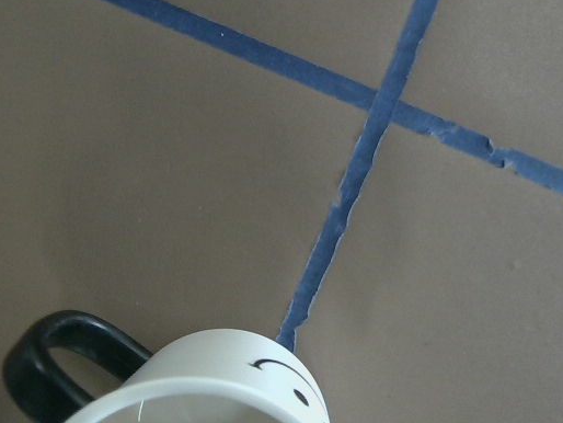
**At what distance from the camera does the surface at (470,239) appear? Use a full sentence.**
In camera coordinates, the surface at (470,239) has a depth of 23.1 cm.

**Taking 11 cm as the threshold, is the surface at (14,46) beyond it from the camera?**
Yes

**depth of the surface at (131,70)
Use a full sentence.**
The distance between the lens and the surface at (131,70) is 24.2 cm.

